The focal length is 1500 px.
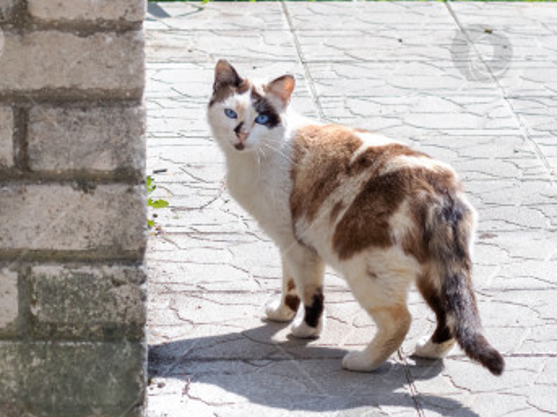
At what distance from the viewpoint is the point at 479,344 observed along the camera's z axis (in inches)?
150

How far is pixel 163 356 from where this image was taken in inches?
167

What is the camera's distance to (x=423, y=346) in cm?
426

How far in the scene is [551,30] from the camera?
734 centimetres

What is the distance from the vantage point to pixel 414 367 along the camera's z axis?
13.9 feet

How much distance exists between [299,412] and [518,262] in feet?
4.25

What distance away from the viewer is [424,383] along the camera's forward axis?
412 centimetres

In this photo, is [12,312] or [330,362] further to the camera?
[330,362]

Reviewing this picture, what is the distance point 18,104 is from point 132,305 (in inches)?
21.0

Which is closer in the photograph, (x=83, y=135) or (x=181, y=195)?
(x=83, y=135)

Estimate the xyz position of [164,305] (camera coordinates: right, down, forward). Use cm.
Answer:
(-35, 30, 459)

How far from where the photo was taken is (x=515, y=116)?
6208 mm

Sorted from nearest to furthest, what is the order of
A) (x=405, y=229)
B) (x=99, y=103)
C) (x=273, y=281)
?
(x=99, y=103) → (x=405, y=229) → (x=273, y=281)

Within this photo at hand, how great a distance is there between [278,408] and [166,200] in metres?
1.57

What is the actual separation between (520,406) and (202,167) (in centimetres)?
208

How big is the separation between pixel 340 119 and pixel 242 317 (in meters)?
1.66

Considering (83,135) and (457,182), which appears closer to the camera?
(83,135)

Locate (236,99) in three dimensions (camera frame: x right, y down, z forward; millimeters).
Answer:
(-119, -306, 4239)

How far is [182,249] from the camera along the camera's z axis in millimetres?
4990

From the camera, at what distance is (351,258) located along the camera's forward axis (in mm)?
4075

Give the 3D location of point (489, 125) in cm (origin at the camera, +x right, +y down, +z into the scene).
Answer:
(86, -34, 610)

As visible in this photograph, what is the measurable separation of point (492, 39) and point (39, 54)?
4183mm

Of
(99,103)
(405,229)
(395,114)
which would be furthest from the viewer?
(395,114)
